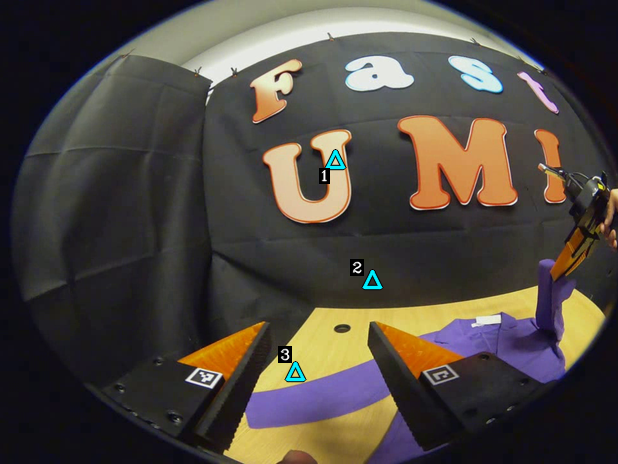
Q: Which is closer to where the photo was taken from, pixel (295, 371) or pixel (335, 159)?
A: pixel (295, 371)
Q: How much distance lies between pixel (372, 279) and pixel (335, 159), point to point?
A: 49.1 cm
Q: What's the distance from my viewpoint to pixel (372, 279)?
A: 70.2 cm
